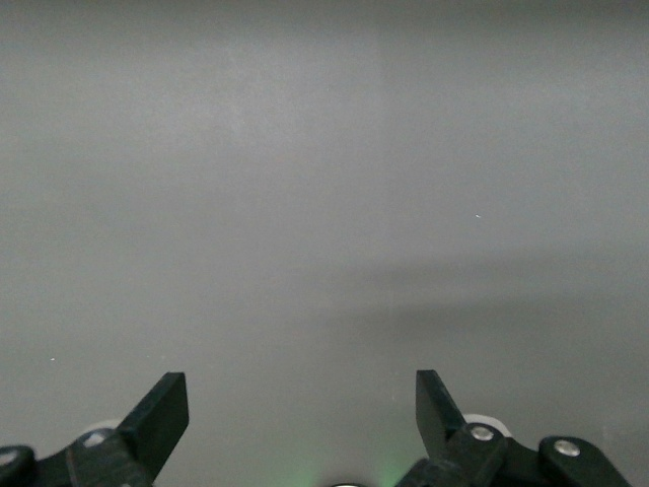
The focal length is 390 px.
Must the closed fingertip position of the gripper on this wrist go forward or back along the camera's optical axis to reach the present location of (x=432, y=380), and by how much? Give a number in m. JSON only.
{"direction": "back", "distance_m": 0.027}

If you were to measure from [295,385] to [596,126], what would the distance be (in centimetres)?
61.0

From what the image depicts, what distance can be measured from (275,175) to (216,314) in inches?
9.57

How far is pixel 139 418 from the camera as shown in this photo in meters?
0.117

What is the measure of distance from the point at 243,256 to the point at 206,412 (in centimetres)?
28.7

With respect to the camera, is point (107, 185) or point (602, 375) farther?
point (602, 375)

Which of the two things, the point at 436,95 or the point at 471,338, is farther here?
the point at 471,338

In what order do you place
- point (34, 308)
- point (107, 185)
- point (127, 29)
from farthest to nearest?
point (34, 308) > point (107, 185) > point (127, 29)

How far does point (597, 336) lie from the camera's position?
63.4 centimetres

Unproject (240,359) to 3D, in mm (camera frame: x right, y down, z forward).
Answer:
(-144, 185, 650)

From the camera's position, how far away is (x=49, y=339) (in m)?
0.647

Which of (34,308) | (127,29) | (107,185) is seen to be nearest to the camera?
(127,29)

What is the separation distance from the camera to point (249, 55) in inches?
21.67

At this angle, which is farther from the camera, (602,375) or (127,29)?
(602,375)

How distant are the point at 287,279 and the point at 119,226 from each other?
0.895 ft

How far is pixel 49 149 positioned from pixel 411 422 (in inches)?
28.39

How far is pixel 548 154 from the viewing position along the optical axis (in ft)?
1.885

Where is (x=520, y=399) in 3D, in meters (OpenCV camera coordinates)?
(0.326, 0.256, 0.659)

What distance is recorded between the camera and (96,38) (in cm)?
54.8

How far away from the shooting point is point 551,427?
669 mm

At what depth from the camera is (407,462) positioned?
2.258 feet

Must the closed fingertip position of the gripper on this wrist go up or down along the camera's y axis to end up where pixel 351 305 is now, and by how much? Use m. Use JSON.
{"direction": "down", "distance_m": 0.030}

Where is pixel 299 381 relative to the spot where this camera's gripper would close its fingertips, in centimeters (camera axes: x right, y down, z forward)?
(-3.7, 16.2, 49.3)

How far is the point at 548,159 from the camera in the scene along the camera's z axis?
1.890 ft

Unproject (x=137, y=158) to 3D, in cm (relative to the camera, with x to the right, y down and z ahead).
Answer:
(-28.4, -13.3, 58.3)

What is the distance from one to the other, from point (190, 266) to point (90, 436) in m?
0.537

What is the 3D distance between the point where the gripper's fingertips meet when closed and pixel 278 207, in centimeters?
45.4
